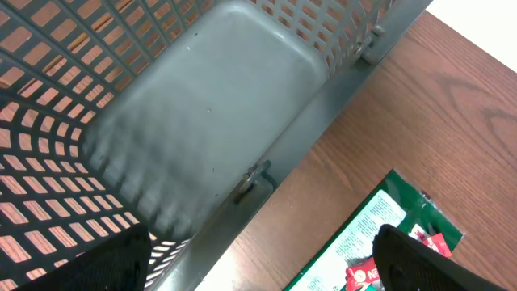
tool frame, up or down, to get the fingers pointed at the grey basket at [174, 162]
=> down
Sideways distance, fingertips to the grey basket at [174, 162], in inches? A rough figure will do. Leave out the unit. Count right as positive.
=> -5
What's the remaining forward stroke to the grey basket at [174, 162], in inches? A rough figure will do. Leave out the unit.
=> 11
